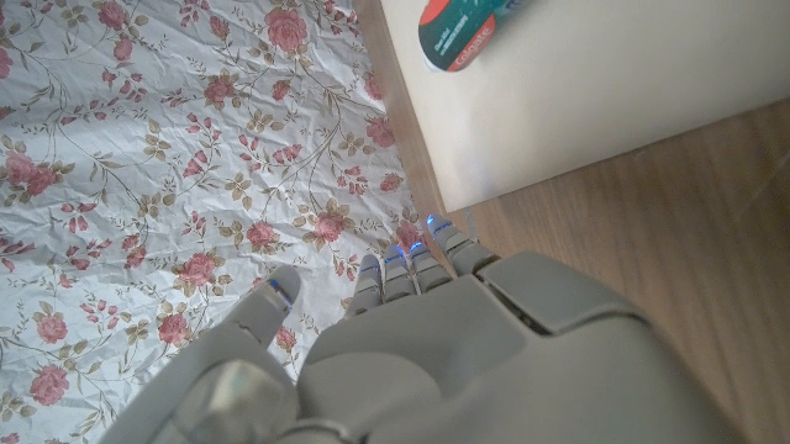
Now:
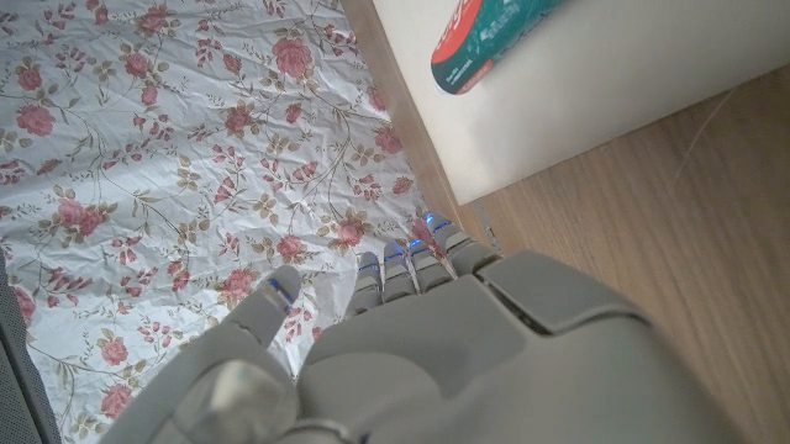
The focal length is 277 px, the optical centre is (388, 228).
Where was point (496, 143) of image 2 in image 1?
[493, 138]
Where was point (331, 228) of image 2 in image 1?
[308, 220]
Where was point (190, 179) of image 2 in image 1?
[159, 147]
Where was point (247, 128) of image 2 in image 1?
[228, 100]
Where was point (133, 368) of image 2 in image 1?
[72, 348]
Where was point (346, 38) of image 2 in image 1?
[346, 17]
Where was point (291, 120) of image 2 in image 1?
[278, 97]
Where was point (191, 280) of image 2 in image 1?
[147, 258]
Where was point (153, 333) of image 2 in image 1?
[98, 312]
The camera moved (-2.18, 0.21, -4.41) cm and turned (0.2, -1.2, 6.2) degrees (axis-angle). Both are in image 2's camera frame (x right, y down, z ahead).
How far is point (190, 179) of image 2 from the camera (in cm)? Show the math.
Match in image 1: (159, 147)
Lens distortion: small
Without the rotation = (159, 147) rotated by (-0.2, 1.2, -6.2) degrees = (162, 174)
Disparity in x = 162 - 190 = -28 px
Pixels from centre = 162 - 388 = -226 px
Depth = (focal length × move right - pixels from centre × move ahead) / disparity = (277 × (-2.18) - (-226) × (-4.41)) / (-28) = (-603.86 - 996.66) / (-28) = -1600.52 / (-28) = 57.2 cm
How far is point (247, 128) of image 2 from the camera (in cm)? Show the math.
Match in image 1: (228, 100)
Lens distortion: small, but non-square pixels can throw off triangulation
Depth by eye ≈ 58.7 cm
